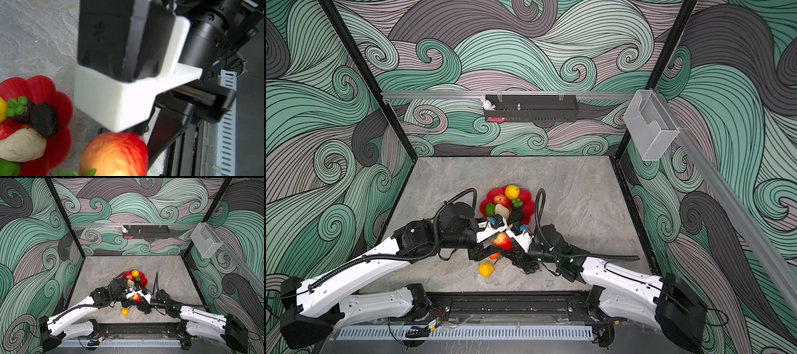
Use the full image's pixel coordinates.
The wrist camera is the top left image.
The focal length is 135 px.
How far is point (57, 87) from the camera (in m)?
0.382
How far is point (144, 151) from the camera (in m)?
0.100
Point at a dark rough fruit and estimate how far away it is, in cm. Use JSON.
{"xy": [44, 119], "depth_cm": 29.5}
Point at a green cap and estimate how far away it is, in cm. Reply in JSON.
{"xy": [20, 110], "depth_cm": 30.0}
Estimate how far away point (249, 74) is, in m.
0.361
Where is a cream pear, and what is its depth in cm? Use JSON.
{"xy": [21, 145], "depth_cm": 26.6}
